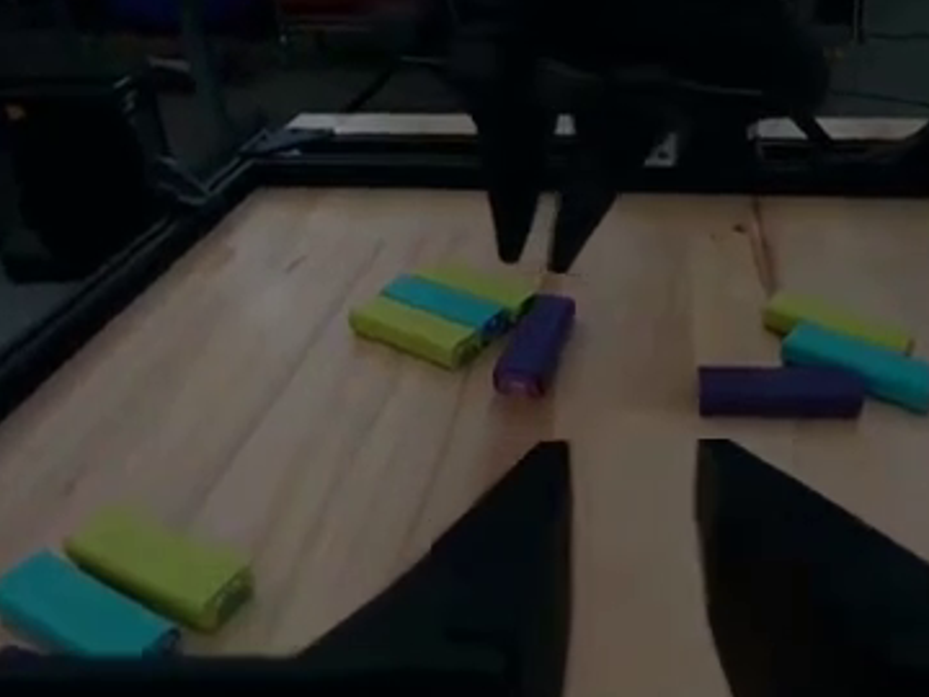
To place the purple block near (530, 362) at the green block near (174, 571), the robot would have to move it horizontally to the left in the image.
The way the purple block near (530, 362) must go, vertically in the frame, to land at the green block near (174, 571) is down.
